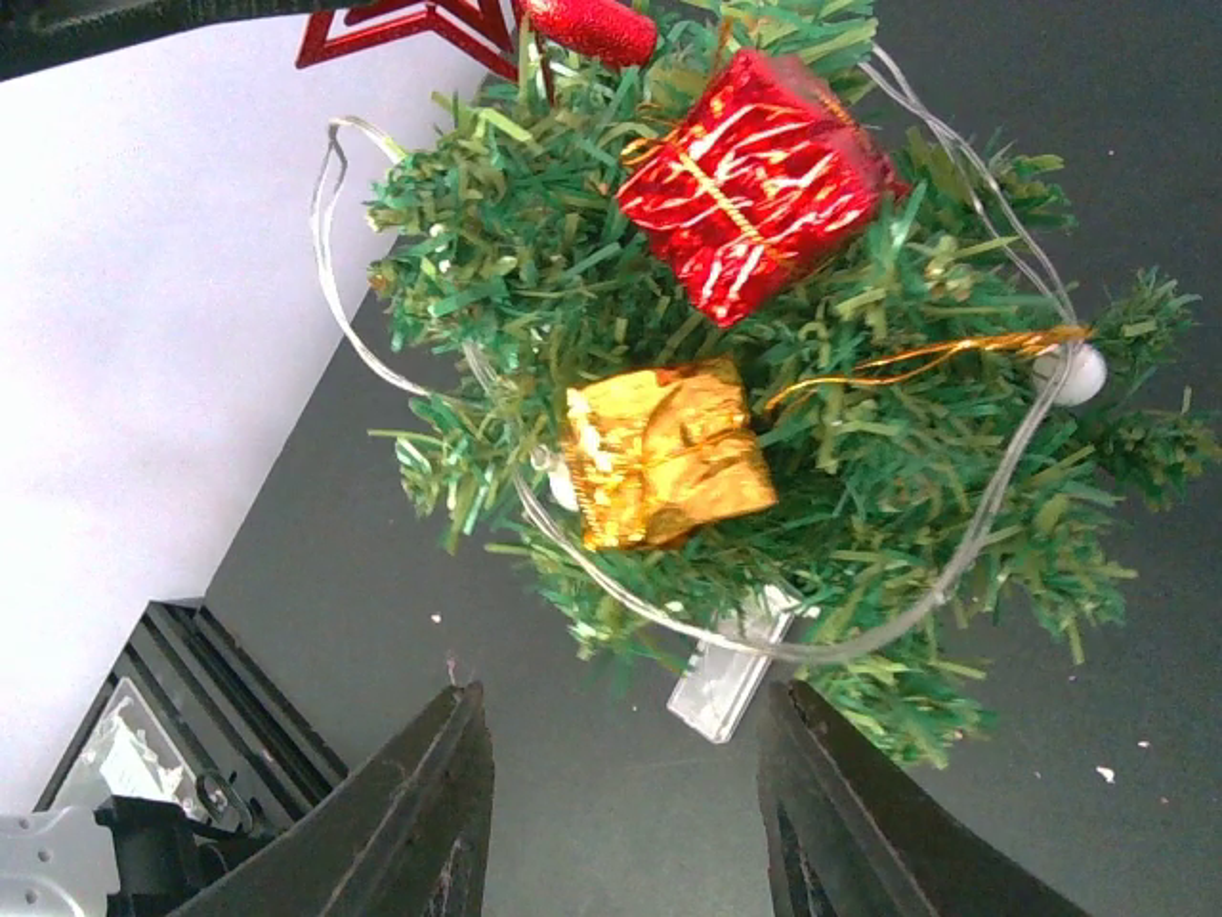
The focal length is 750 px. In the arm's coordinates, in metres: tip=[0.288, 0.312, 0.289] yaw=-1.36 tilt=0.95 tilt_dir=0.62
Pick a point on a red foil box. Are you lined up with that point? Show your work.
Red foil box: at (753, 191)
Spot straight below the gripper: (936, 754)
Error right in the image: about 0.021 m (as if seen from straight overhead; perspective puts the point's pixel left of the landing spot)
Error up in the image: about 0.081 m
Image right, in the arm's axes = (cos(yaw), sin(yaw)) = (cos(-1.36), sin(-1.36)) = (0.209, -0.978)
Image up, in the arm's axes = (-sin(yaw), cos(yaw)) = (0.978, 0.209)
Move = error right * image right + error up * image up = 0.021 * (0.209, -0.978) + 0.081 * (0.978, 0.209) = (0.084, -0.004) m
New position = tip + move = (0.288, 0.312) + (0.084, -0.004) = (0.372, 0.308) m
Distance to move = sqrt(0.084^2 + (-0.004)^2) = 0.084 m
Lined up (within 0.02 m)? 0.084 >= 0.02, so no
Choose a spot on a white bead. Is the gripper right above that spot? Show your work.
White bead: at (1089, 373)
Spot straight below the gripper: (936, 754)
Error right in the image: about 0.070 m
Error up in the image: about 0.078 m
Image right, in the arm's axes = (cos(yaw), sin(yaw)) = (cos(-1.36), sin(-1.36)) = (0.209, -0.978)
Image up, in the arm's axes = (-sin(yaw), cos(yaw)) = (0.978, 0.209)
Move = error right * image right + error up * image up = 0.070 * (0.209, -0.978) + 0.078 * (0.978, 0.209) = (0.091, -0.052) m
New position = tip + move = (0.288, 0.312) + (0.091, -0.052) = (0.379, 0.260) m
Distance to move = sqrt(0.091^2 + (-0.052)^2) = 0.105 m
Lined up (within 0.02 m)? 0.105 >= 0.02, so no
